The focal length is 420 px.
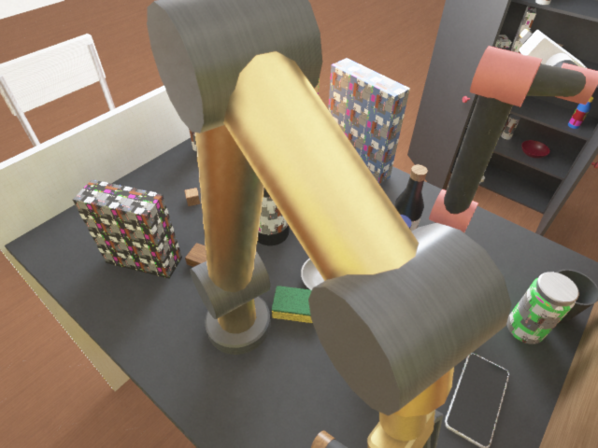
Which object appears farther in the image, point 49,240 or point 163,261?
point 49,240

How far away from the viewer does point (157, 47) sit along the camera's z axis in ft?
1.064

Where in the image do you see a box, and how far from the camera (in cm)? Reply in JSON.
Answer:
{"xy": [368, 113], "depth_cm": 101.1}

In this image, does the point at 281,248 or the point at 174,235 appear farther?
the point at 281,248

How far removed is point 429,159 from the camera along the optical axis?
2.357 metres

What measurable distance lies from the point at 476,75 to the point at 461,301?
0.411 meters

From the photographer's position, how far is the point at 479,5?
1.735 meters

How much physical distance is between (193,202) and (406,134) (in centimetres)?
203.7

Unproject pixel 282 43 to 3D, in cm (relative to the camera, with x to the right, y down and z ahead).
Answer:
(-1.2, -13.1, 30.2)

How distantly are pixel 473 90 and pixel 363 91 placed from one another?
1.436ft

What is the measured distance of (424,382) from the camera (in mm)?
257

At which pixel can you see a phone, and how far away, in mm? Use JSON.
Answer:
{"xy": [477, 400], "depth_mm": 726}

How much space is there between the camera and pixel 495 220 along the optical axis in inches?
40.85

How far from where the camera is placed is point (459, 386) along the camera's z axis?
74.3cm

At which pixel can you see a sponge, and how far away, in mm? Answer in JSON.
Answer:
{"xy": [291, 304], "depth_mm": 828}

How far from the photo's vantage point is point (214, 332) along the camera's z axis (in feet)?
2.563

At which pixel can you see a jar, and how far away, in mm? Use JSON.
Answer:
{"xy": [542, 307], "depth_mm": 728}

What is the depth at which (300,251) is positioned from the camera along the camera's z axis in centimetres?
96.3

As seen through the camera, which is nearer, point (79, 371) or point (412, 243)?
point (412, 243)

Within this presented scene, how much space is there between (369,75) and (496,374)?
0.700 meters

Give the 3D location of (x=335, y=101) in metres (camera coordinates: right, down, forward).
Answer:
(0.096, -0.319, 1.079)
